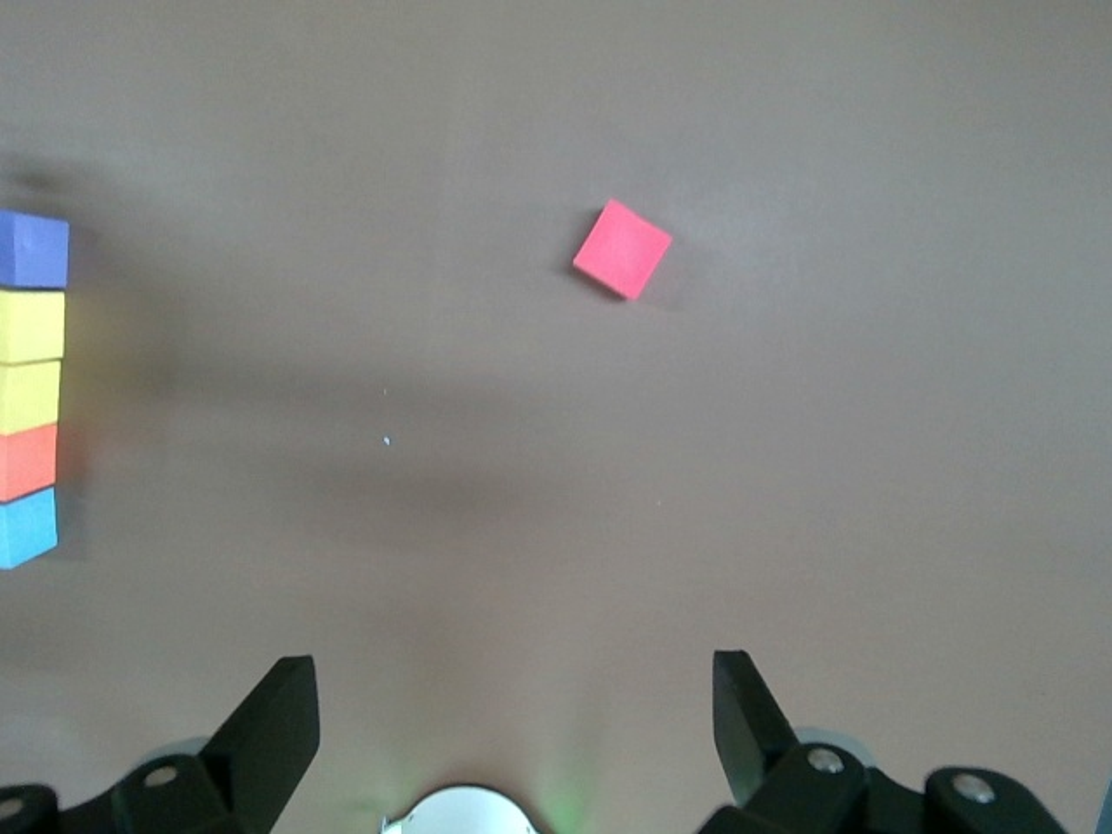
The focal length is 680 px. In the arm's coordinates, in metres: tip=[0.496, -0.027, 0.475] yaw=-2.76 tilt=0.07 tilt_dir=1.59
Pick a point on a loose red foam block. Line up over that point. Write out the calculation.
Loose red foam block: pixel (621, 251)
Where the gripper would land: (555, 393)
Offset right in the image ≈ 0.057 m
Offset up in the image ≈ 0.127 m
Image right, in the arm's axes = (cos(yaw), sin(yaw)) = (cos(-2.76), sin(-2.76)) = (-0.928, -0.372)
Image up, in the arm's axes = (-sin(yaw), cos(yaw)) = (0.372, -0.928)
Move = offset right * image right + offset up * image up = 0.057 * (-0.928, -0.372) + 0.127 * (0.372, -0.928) = (-0.006, -0.139) m
New position = tip + move = (0.496, -0.027) + (-0.006, -0.139) = (0.490, -0.166) m
Distance to move = sqrt((-0.006)^2 + (-0.139)^2) = 0.139 m
Lined up before the move (within 0.02 m)? 0.139 >= 0.02, so no
